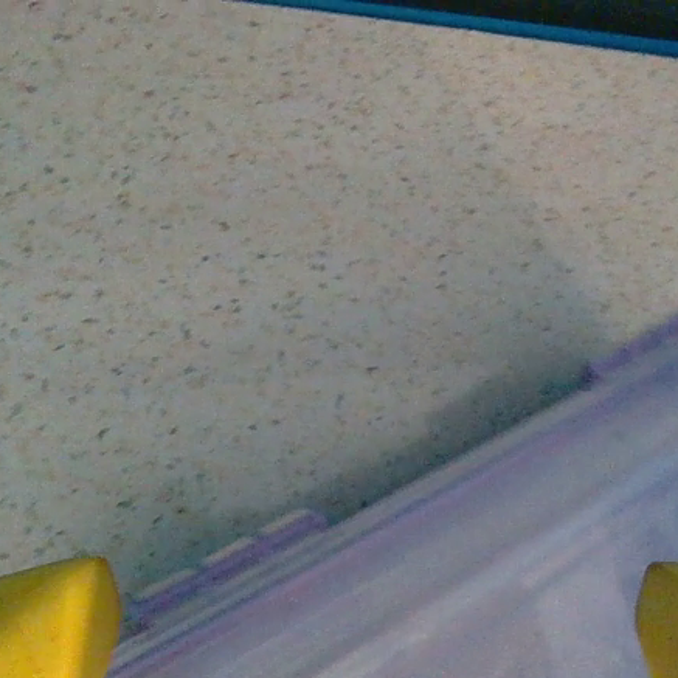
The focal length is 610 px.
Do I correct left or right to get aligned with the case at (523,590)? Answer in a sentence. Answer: Aligning the TCP with the case at (523,590) requires a shift to the right.
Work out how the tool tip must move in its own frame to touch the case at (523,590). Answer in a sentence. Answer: The hand-frame displacement from the fingertips to the case at (523,590) is 5.7 cm right, 10.9 cm down and 10.3 cm forward.
